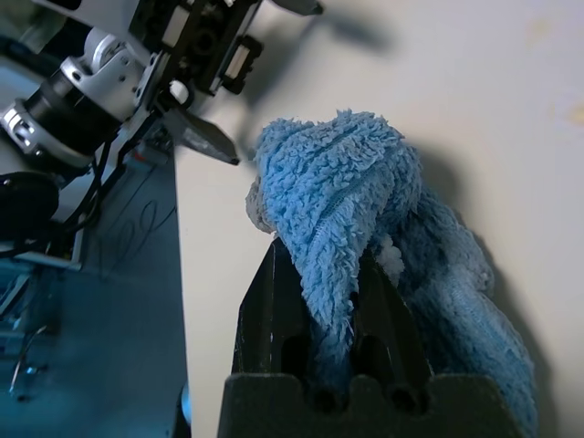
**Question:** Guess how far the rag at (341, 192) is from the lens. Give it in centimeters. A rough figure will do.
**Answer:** Looks like 9 cm.

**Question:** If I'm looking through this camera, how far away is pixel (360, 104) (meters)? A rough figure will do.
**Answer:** Roughly 0.19 m.

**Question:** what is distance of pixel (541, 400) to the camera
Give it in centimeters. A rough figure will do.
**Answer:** 10 cm from the camera.

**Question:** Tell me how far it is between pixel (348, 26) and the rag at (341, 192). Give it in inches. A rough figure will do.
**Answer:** Roughly 6 in in a straight line.

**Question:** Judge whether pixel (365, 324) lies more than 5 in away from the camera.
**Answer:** no

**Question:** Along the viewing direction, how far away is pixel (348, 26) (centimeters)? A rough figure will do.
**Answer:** Roughly 21 cm.

